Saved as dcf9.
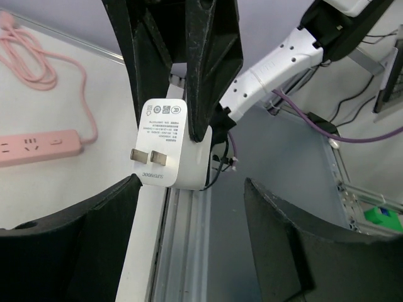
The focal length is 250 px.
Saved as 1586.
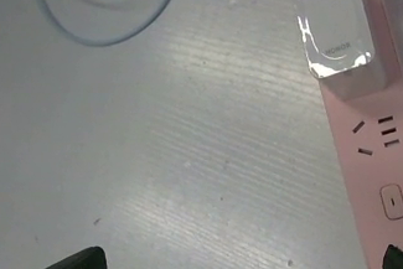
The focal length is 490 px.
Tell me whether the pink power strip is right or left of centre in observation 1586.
right
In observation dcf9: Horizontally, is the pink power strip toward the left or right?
left
